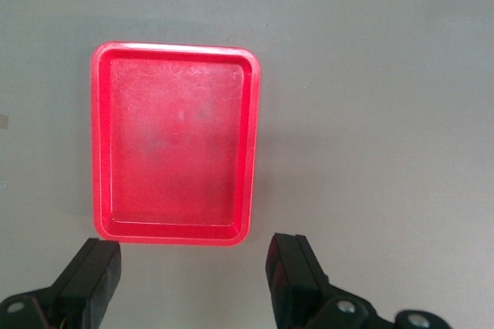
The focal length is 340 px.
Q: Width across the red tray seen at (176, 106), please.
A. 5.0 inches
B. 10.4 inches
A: B. 10.4 inches
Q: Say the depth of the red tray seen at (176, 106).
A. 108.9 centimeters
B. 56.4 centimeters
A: B. 56.4 centimeters
